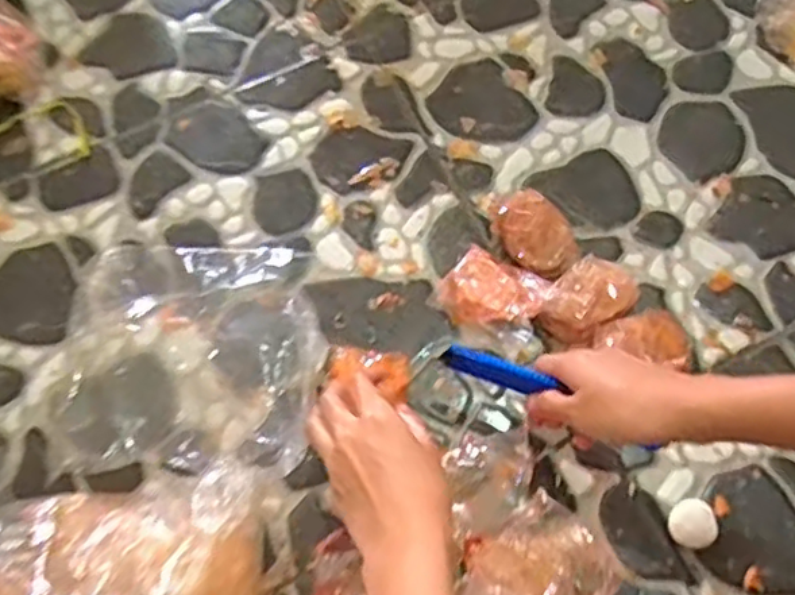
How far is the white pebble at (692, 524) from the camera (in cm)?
54.3
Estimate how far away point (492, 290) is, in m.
0.583
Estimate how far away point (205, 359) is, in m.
0.521
